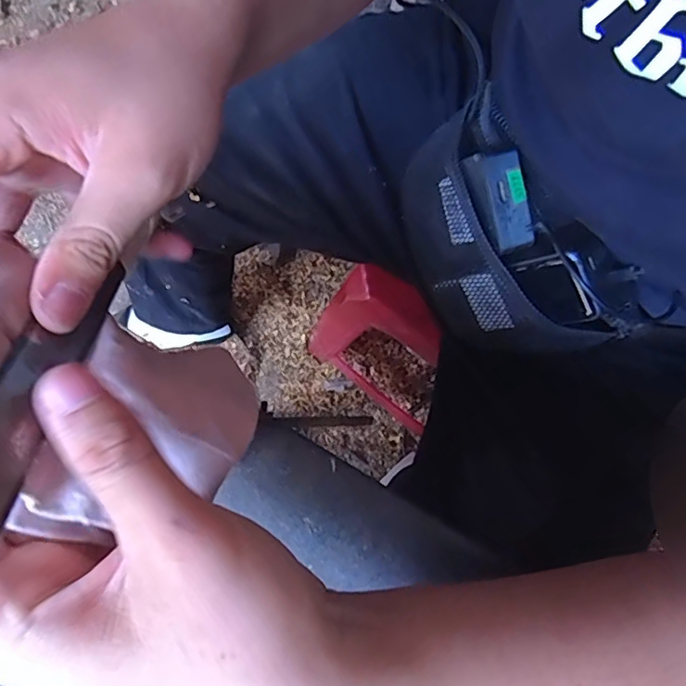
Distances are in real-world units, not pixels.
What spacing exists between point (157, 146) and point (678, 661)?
248 mm

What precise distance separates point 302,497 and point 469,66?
0.38 meters

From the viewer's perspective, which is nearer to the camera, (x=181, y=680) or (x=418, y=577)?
(x=181, y=680)

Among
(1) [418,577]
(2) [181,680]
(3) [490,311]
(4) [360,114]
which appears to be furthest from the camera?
(4) [360,114]

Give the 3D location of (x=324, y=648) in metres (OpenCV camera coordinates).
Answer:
(-0.005, 0.090, 0.161)

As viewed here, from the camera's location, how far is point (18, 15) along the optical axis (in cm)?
115.7

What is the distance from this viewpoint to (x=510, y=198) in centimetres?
38.1

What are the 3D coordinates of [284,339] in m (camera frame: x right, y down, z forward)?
(-0.108, -0.006, 1.007)

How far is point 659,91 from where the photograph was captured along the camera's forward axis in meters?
0.23

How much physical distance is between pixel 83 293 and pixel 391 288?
0.42 m

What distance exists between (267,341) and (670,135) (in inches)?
32.29

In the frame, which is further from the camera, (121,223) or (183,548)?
(121,223)

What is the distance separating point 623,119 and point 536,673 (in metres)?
0.23

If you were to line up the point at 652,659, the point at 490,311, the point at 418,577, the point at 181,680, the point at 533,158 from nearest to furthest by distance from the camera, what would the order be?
the point at 181,680 → the point at 652,659 → the point at 418,577 → the point at 533,158 → the point at 490,311

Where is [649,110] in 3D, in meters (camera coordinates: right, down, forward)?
(0.134, -0.101, 0.239)

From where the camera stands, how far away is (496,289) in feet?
1.32

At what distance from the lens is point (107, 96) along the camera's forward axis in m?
0.18

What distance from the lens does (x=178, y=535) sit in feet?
0.47

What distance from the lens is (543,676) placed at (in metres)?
0.18

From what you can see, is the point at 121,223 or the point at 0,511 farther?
the point at 121,223

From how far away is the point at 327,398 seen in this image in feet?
3.21

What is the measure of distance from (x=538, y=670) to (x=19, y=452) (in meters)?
0.17

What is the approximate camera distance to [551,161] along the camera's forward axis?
1.154 ft
